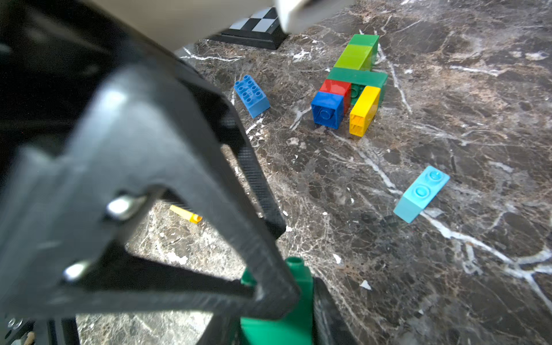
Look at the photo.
The loose blue brick — depth?
A. 41.3 cm B. 59.6 cm C. 28.6 cm D. 86.0 cm
C. 28.6 cm
2 cm of clearance, enough for the loose blue brick?
A. Yes B. No
B. No
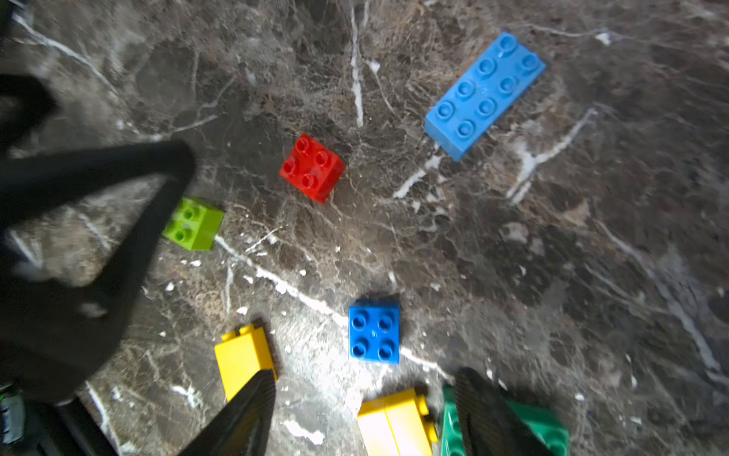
The yellow brick at pixel (394, 423) — depth?
A. 5.6 cm B. 9.4 cm C. 3.3 cm D. 15.8 cm
D. 15.8 cm
8 cm of clearance, enough for the small blue brick at pixel (373, 331)?
A. Yes B. No
A. Yes
